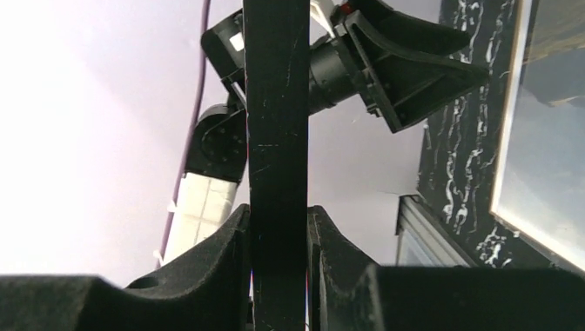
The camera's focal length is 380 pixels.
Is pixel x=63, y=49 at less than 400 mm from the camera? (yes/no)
no

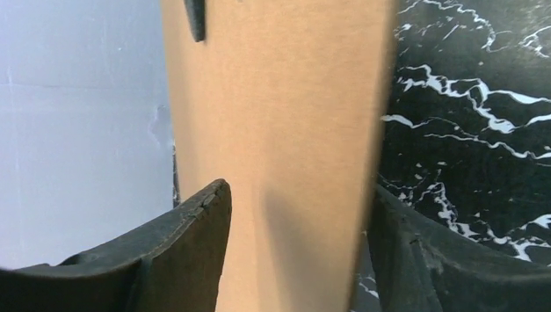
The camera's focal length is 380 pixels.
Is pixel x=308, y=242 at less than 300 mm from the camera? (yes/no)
yes

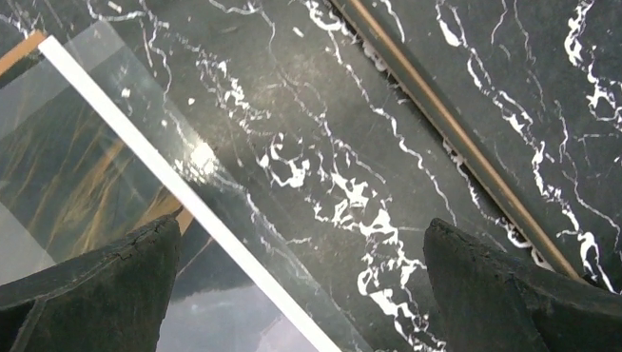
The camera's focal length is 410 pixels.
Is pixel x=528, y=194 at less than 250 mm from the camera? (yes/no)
no

